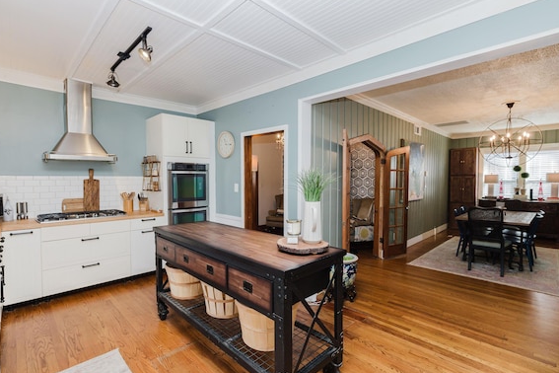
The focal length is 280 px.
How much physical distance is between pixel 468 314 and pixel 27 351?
420cm

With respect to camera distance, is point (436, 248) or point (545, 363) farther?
point (436, 248)

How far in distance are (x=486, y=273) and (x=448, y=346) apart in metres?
2.52

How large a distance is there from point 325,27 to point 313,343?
2586 mm

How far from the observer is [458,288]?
3.75m

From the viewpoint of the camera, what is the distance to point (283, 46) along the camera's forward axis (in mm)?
2760

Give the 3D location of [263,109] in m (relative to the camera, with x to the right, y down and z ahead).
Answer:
(-0.22, -1.05, 3.81)

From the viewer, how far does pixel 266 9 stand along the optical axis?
2.15 m

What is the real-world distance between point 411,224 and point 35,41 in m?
6.66

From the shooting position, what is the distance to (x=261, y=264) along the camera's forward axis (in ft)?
5.36

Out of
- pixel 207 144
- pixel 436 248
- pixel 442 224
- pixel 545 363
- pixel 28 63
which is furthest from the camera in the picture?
pixel 442 224

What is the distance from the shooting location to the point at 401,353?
2.32m

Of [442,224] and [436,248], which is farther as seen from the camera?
[442,224]

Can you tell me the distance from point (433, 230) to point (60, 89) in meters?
8.16

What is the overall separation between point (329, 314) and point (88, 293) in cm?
295

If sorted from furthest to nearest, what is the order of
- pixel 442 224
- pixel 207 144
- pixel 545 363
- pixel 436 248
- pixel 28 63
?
pixel 442 224, pixel 436 248, pixel 207 144, pixel 28 63, pixel 545 363

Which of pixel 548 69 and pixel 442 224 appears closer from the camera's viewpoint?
pixel 548 69

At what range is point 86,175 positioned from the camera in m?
3.87

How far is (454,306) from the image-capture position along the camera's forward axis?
3230 millimetres

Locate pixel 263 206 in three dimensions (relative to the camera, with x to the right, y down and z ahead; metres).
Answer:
(-0.45, 0.56, 7.67)

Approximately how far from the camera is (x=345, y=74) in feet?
9.70

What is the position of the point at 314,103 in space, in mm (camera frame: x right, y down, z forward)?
(430, -1025, 3470)

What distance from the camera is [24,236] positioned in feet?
9.55
